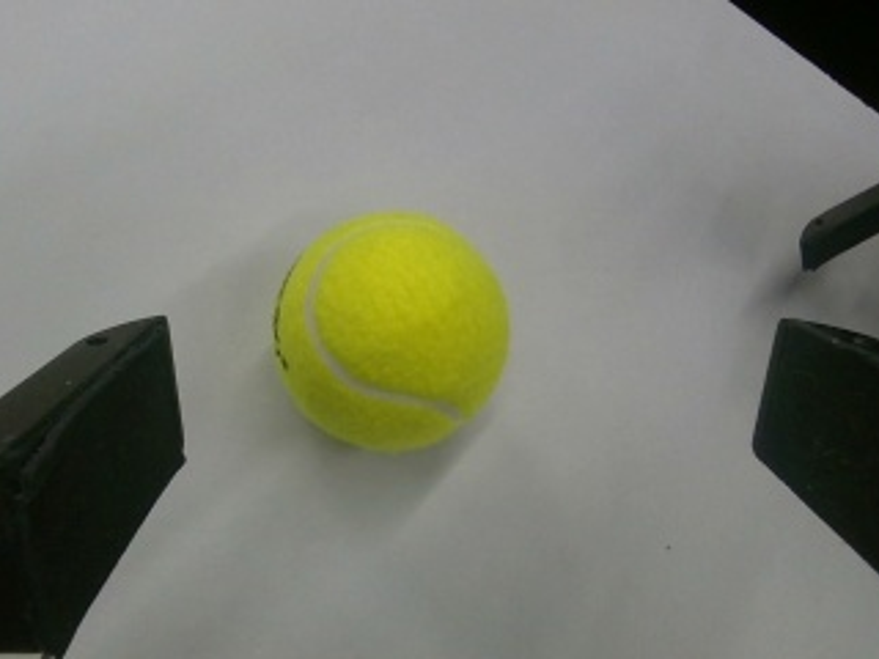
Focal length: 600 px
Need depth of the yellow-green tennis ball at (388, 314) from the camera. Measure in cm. About 14 cm from the camera.
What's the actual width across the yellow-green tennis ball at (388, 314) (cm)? Somewhere near 6 cm.
